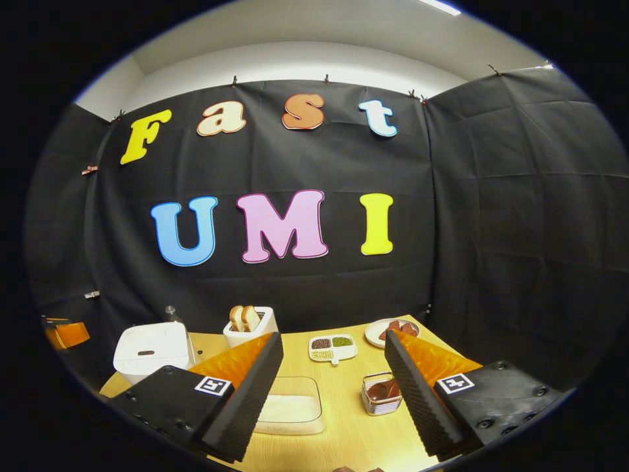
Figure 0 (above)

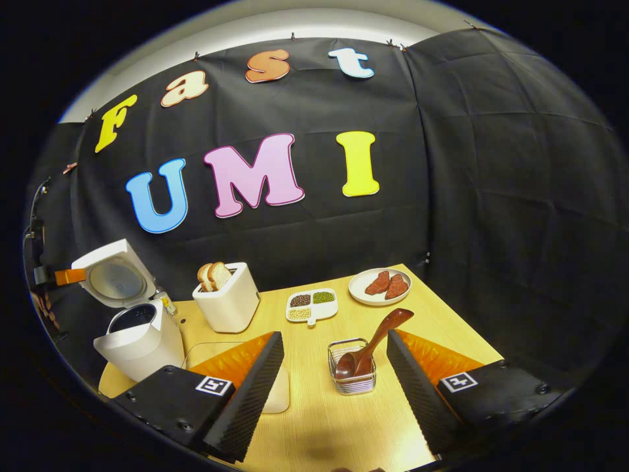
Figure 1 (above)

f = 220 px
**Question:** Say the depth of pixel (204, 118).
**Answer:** approx. 64.2 cm

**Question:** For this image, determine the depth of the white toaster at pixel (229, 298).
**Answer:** approx. 51.9 cm

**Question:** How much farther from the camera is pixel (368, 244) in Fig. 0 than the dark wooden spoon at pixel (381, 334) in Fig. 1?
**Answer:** 65.1 cm

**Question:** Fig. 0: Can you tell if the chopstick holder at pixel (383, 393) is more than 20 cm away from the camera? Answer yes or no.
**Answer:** yes

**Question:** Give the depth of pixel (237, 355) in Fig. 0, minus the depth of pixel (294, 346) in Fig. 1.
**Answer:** -35.6 cm

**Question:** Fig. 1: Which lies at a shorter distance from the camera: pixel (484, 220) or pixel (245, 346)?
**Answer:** pixel (245, 346)

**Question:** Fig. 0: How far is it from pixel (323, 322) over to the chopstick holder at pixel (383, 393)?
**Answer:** approx. 58.4 cm

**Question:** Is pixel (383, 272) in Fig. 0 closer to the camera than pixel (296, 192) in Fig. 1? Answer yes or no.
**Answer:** no

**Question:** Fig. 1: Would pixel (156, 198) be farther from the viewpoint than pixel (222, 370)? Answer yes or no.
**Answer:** yes

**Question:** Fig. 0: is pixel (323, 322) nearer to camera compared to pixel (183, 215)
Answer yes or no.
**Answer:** no

